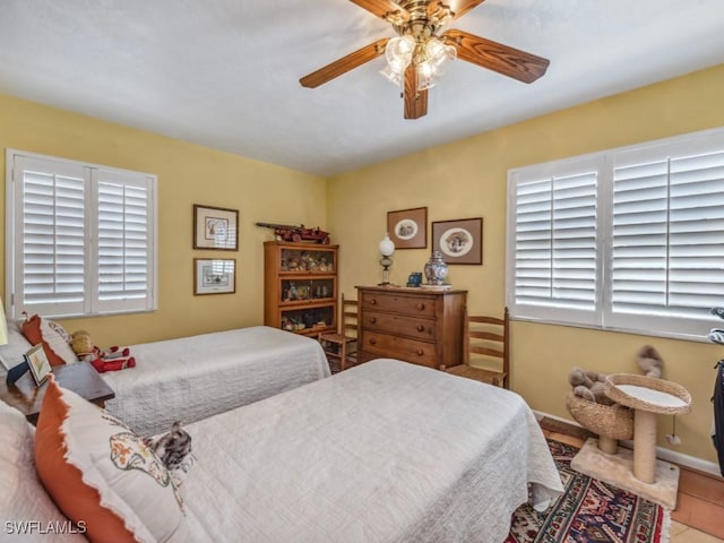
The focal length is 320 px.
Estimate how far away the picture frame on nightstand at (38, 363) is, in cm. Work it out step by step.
Edge pixels: (31, 348), (45, 381)
True size ≈ 15.4 cm
Size in pixels = √((45 - 31)² + (381 - 348)²) = 36 px
Distance = focal length · true size / size in pixels = 320 · 15.4 / 36 = 136.9 cm
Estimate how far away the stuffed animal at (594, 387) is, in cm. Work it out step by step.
Edge pixels: (570, 371), (614, 403)
True size ≈ 38.8 cm
Size in pixels = √((614 - 570)² + (403 - 371)²) = 54 px
Distance = focal length · true size / size in pixels = 320 · 38.8 / 54 = 229.9 cm
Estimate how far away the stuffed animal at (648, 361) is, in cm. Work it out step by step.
Edge pixels: (650, 345), (650, 377)
True size ≈ 21.6 cm
Size in pixels = 377 - 345 = 32 px
Distance = focal length · true size / size in pixels = 320 · 21.6 / 32 = 216.0 cm
